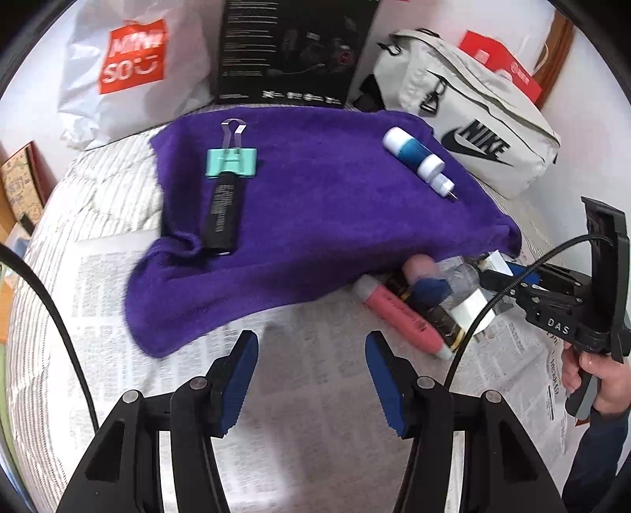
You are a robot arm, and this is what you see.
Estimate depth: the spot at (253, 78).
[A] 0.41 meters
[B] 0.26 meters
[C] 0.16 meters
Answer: B
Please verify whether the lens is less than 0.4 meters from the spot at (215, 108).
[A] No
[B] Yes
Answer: B
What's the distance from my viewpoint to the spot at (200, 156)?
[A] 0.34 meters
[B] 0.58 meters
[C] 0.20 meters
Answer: C
